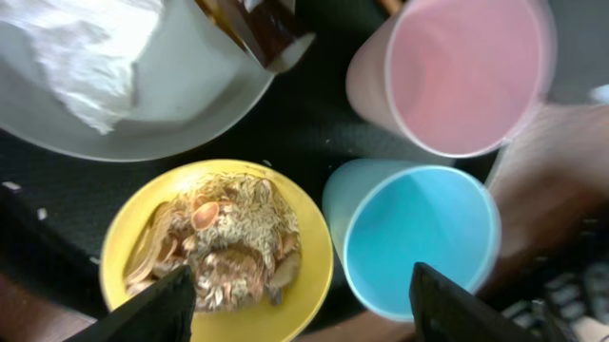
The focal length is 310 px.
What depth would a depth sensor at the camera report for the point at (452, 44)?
169 mm

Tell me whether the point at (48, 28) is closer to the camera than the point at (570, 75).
Yes

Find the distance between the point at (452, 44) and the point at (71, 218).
250 mm

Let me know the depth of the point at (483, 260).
153 mm

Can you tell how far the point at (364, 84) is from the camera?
162 mm

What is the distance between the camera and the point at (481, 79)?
158 mm

